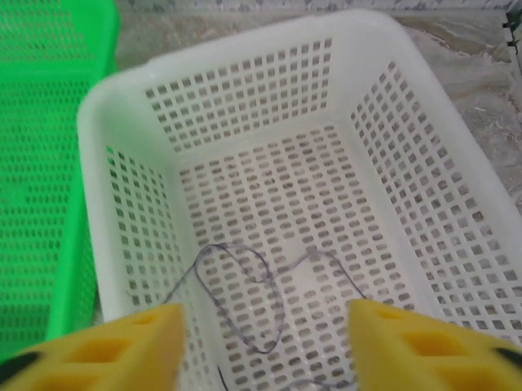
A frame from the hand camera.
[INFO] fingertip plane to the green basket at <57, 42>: 313 mm
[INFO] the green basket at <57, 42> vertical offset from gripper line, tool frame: up by 77 mm
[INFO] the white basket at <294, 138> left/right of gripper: right
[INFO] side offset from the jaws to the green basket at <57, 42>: left by 222 mm
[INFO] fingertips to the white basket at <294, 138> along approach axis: 260 mm
